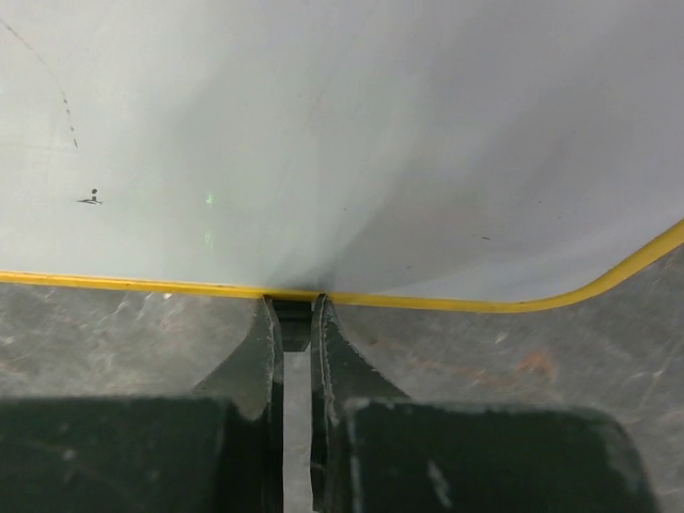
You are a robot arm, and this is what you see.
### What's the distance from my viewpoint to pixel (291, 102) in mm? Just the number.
111

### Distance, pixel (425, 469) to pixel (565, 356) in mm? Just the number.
190

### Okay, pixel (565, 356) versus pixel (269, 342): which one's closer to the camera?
pixel (269, 342)

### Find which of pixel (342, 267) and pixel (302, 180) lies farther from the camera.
pixel (342, 267)

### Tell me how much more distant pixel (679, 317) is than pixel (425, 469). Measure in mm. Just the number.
166

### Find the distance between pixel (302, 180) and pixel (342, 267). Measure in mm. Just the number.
41

